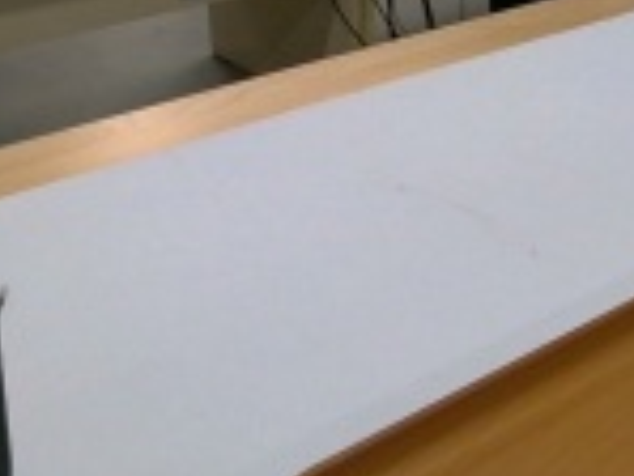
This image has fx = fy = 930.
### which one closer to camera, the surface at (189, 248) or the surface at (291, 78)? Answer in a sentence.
Of the surface at (291, 78) and the surface at (189, 248), the one nearer the lens is the surface at (189, 248).

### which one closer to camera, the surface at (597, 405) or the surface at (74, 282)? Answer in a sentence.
Of the surface at (74, 282) and the surface at (597, 405), the one nearer the lens is the surface at (597, 405).

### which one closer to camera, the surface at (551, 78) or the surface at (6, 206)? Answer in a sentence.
Of the surface at (6, 206) and the surface at (551, 78), the one nearer the lens is the surface at (6, 206).

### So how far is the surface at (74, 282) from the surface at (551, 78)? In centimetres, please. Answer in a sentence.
The surface at (74, 282) and the surface at (551, 78) are 29.0 centimetres apart.

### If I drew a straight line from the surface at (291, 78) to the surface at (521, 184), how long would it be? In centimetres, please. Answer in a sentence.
The 3D distance between the surface at (291, 78) and the surface at (521, 184) comes to 20.4 centimetres.

